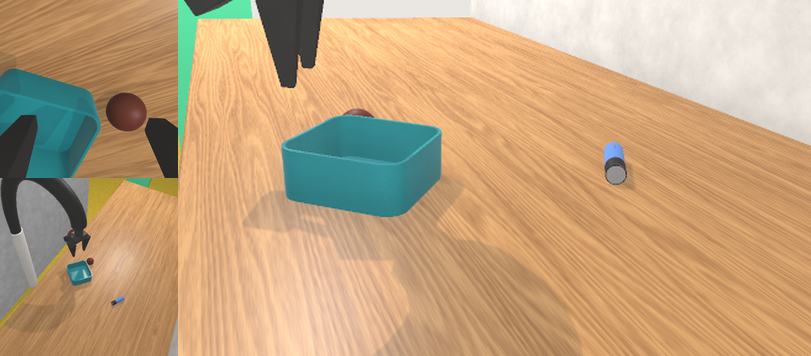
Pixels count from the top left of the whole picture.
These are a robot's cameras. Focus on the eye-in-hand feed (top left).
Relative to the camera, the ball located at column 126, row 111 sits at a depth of 148 mm.
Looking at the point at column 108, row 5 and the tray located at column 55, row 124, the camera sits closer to the point at column 108, row 5.
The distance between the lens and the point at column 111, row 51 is 155 mm.
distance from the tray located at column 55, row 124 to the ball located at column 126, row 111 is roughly 95 mm
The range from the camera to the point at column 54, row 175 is 183 mm.
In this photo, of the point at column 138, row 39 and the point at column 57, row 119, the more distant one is the point at column 57, row 119.
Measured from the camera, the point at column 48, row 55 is 147 mm away.
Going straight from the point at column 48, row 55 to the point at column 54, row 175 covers 152 mm.
